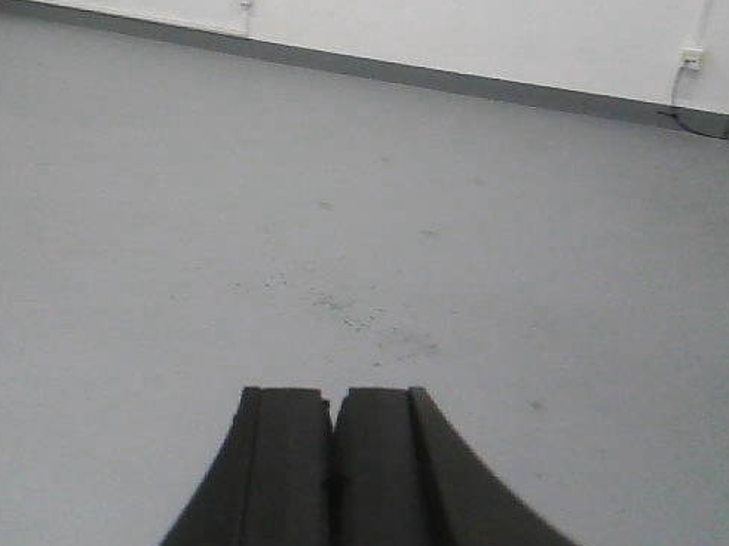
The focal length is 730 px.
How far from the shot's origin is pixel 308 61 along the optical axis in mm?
3696

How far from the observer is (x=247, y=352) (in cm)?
161.0

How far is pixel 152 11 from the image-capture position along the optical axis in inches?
155.00

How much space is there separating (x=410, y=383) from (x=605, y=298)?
77.1cm

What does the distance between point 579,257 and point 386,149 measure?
3.065 feet

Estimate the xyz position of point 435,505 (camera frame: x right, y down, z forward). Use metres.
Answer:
(0.010, 0.034, 0.110)

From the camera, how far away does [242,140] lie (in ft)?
9.019

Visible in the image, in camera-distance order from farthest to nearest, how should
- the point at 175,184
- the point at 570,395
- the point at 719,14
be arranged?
the point at 719,14, the point at 175,184, the point at 570,395

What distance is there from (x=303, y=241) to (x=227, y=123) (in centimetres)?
102.4

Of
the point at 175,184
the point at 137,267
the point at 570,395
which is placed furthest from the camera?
the point at 175,184

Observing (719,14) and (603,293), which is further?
(719,14)

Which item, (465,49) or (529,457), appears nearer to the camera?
(529,457)

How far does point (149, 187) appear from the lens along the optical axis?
231.3 cm

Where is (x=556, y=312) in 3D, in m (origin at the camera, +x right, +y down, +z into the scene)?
(0.473, 0.097, 1.851)

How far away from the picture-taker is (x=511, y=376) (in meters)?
1.615

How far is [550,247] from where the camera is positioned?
215.5 cm

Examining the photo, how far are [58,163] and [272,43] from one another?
5.388ft

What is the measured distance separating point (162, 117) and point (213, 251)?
1.148 meters

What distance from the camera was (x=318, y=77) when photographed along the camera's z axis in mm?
3543

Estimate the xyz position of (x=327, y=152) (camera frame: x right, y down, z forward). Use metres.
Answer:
(-0.140, -0.451, 2.703)

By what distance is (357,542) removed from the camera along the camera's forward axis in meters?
0.108

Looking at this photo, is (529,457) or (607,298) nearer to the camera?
(529,457)

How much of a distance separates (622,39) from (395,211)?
1491 millimetres
